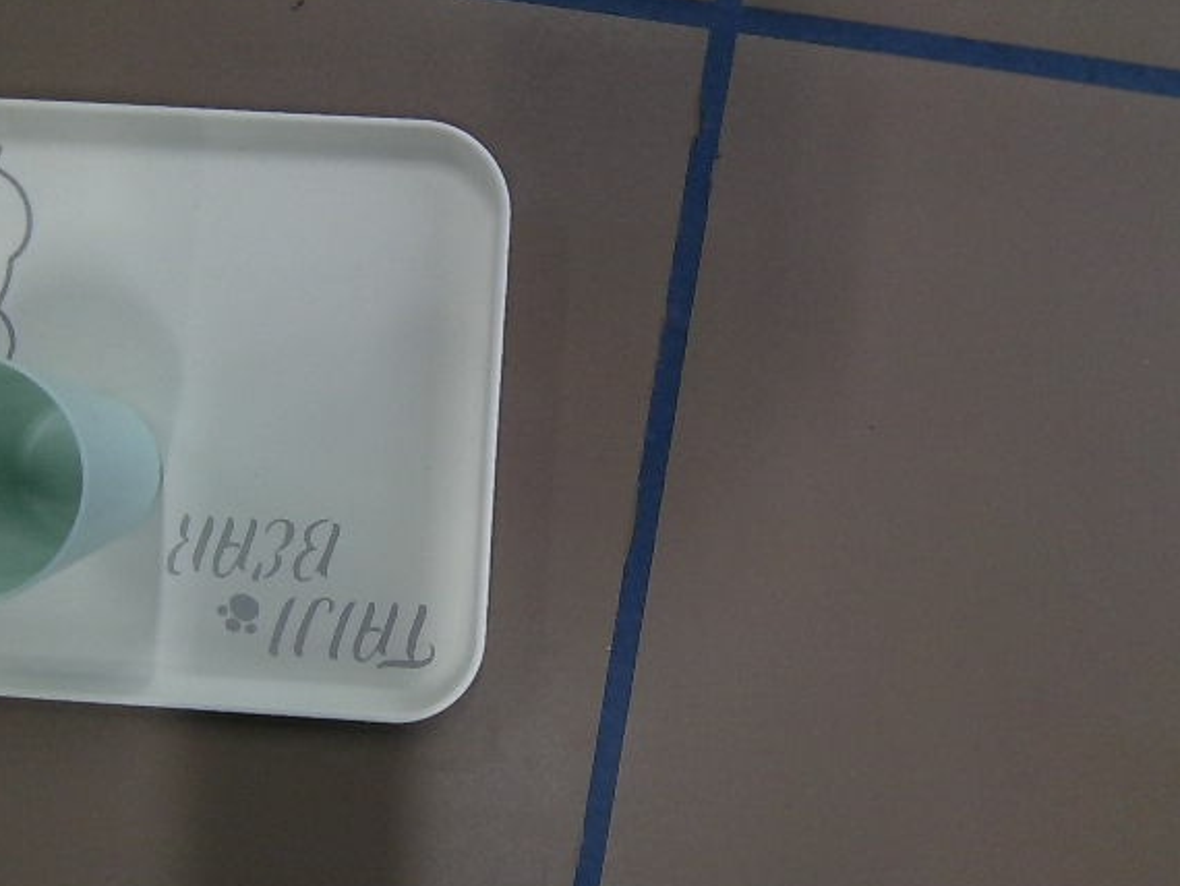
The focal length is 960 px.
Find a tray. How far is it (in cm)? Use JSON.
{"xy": [278, 280], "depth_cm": 36.1}
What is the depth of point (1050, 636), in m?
0.364
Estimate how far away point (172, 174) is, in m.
0.360
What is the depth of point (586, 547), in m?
0.365
